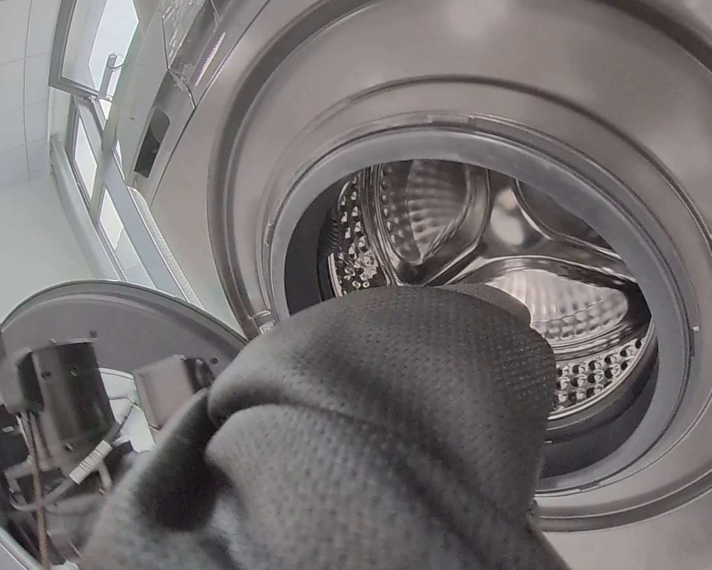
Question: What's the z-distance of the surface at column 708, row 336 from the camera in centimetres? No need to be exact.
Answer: In this image, the depth of the surface at column 708, row 336 is roughly 10 cm.

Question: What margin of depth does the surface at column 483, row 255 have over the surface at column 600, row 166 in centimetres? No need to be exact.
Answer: The depth offset of the surface at column 483, row 255 relative to the surface at column 600, row 166 is 37 cm.

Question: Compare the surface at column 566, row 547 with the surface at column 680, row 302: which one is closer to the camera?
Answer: Between the surface at column 566, row 547 and the surface at column 680, row 302, the one more in the foreground is the surface at column 680, row 302.

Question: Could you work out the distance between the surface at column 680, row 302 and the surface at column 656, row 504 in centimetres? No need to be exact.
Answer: The straight-line distance between the surface at column 680, row 302 and the surface at column 656, row 504 is 20 cm.

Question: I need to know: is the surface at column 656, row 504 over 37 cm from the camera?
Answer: No

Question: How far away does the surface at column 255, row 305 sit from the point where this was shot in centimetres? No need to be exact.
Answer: The camera sees the surface at column 255, row 305 at a depth of 34 cm.

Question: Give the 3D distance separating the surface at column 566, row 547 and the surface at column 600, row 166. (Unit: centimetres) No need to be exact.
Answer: distance from the surface at column 566, row 547 to the surface at column 600, row 166 is roughly 40 cm

